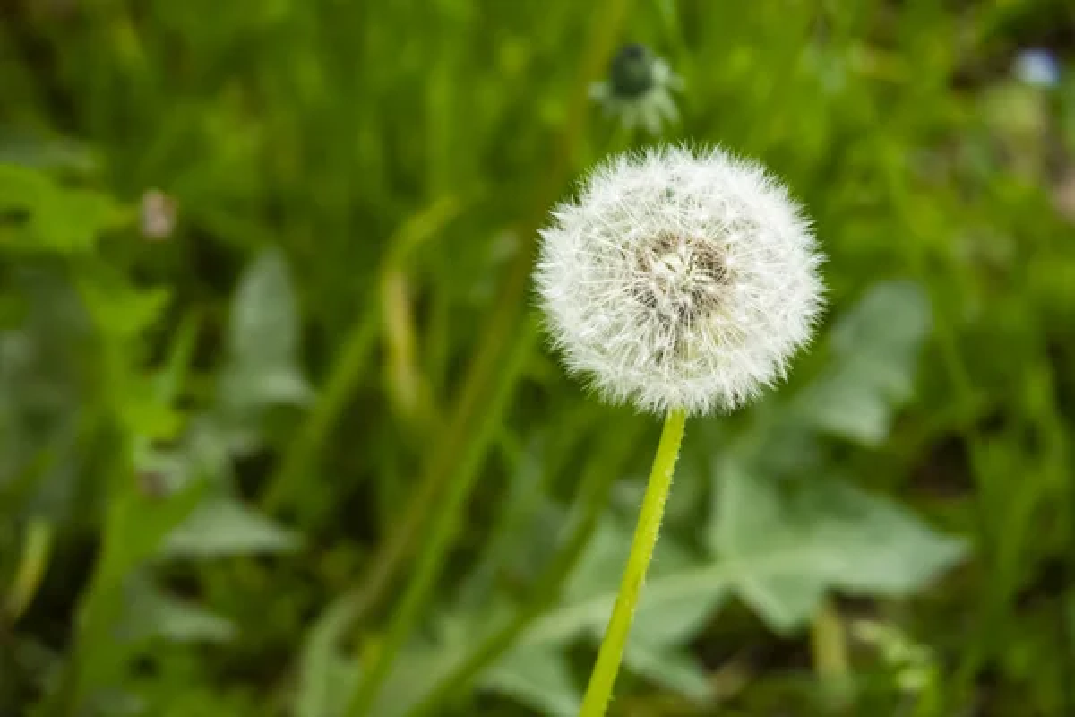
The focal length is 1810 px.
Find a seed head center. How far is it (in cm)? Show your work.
Pixel: (681, 276)
Edge pixels: (644, 248), (717, 303)
Apparent span = sqrt((717 - 644)^2 + (303 - 248)^2) = 91 px
Actual span ≈ 1.4 cm
Depth = focal length * actual span / apparent span = 1810 * 1.4 / 91 = 27.8 cm
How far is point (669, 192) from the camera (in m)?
0.284
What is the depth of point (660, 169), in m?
0.287
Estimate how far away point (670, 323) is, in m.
0.274
